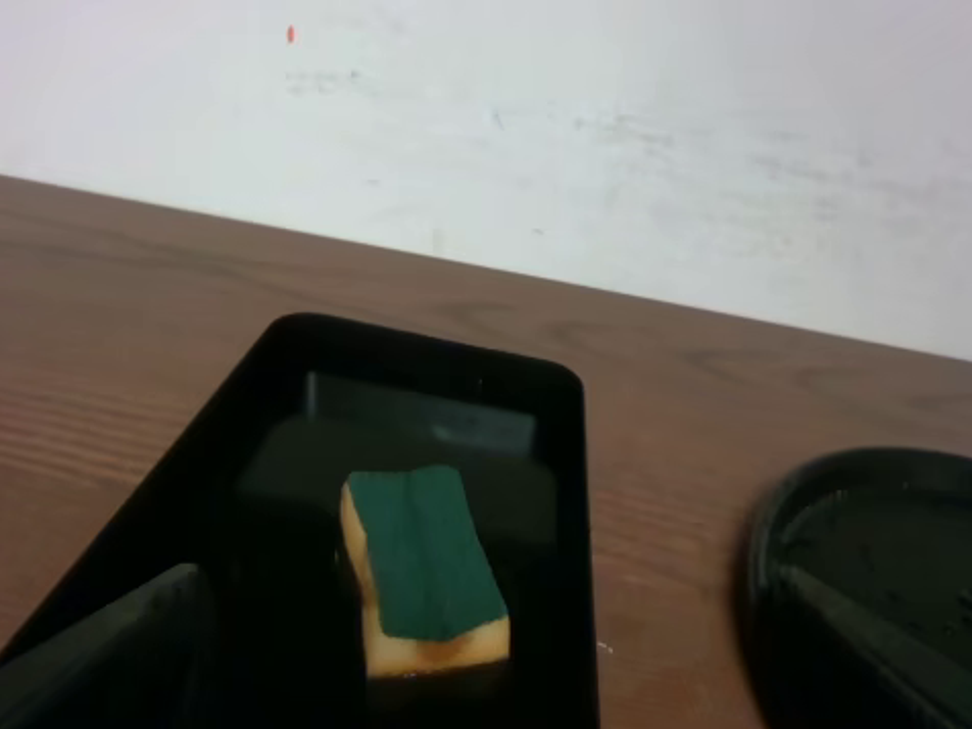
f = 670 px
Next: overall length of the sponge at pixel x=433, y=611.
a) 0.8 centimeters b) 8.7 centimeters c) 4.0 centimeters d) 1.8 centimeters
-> b)
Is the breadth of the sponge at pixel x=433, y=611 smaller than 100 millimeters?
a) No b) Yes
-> b)
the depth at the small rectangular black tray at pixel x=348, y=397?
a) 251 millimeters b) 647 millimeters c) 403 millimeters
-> c)
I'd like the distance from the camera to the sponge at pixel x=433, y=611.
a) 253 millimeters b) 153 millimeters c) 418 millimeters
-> a)
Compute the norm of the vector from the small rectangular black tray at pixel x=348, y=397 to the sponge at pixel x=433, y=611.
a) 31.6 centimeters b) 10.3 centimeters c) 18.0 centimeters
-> c)
